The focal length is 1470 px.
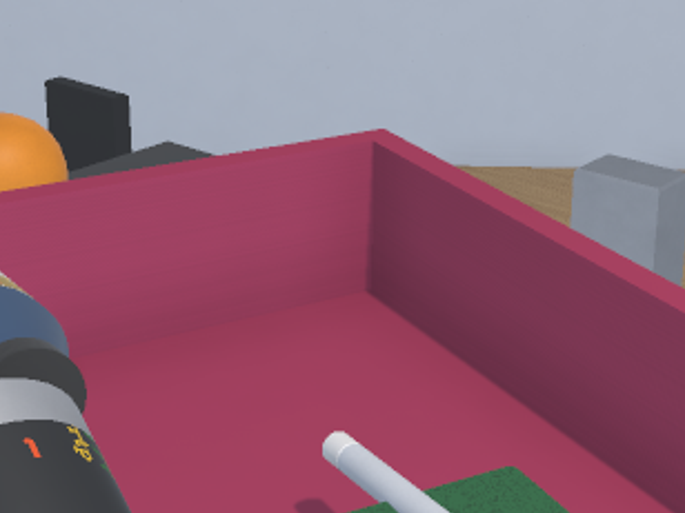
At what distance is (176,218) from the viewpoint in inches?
24.17

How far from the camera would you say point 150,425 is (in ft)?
1.841

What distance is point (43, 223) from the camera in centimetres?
58.6

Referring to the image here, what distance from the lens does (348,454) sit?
0.472 meters
